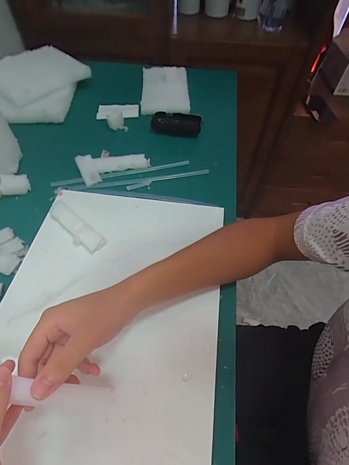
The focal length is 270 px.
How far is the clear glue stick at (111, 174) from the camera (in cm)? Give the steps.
Edges: (50, 185), (189, 162)
Actual size ≈ 27.4 cm
Size in pixels = √((189 - 50)² + (185 - 162)²) = 141 px
Distance = focal length × actual size / size in pixels = 270 × 27.4 / 141 = 52.5 cm
